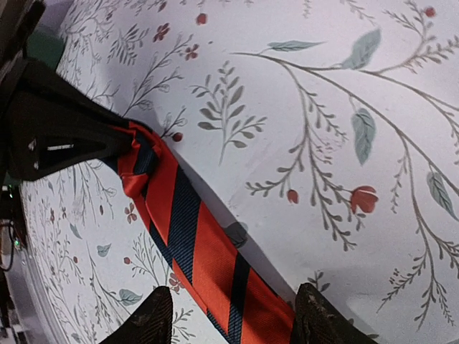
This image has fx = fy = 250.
The Euclidean distance from the gripper fingertips to the striped strip seen at (187, 201) is 5 cm.
